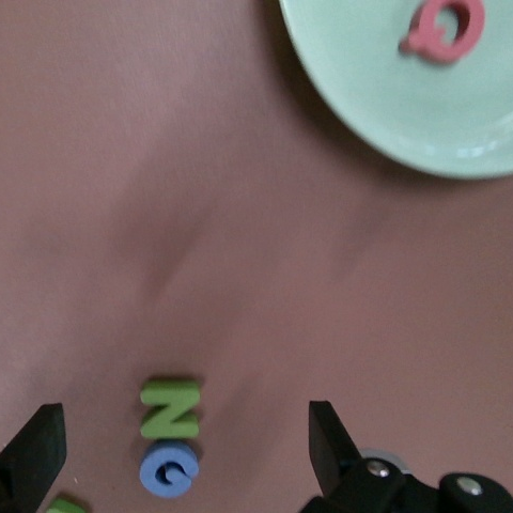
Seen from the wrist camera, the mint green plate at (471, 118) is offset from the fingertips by 14.2cm to the right.
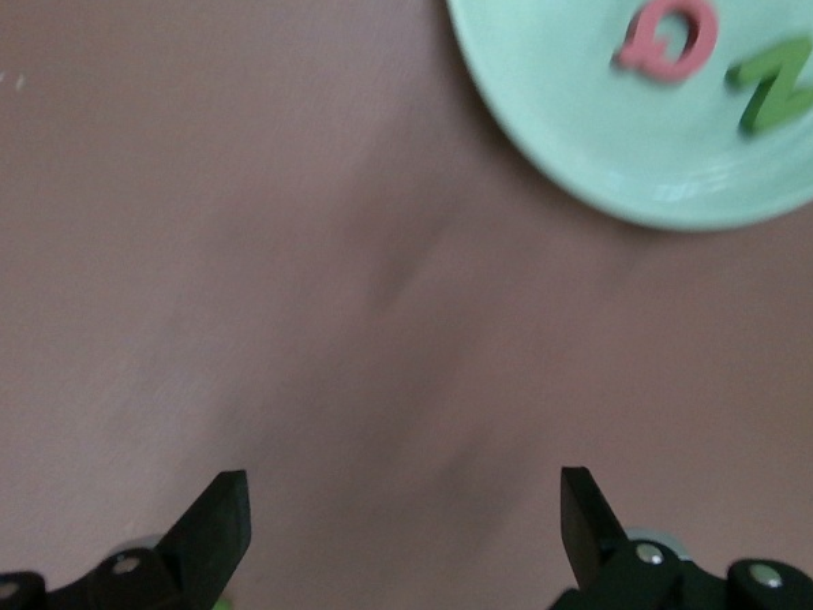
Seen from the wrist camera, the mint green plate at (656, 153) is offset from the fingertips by 9.9cm to the right.
